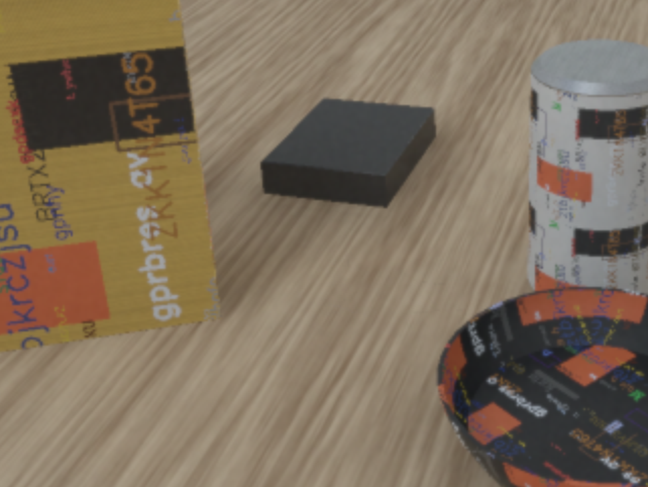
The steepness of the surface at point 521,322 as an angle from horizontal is 67 deg.
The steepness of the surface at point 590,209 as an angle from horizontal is 90 deg.
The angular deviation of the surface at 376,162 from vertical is 89 deg.
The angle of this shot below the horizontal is 30 deg.
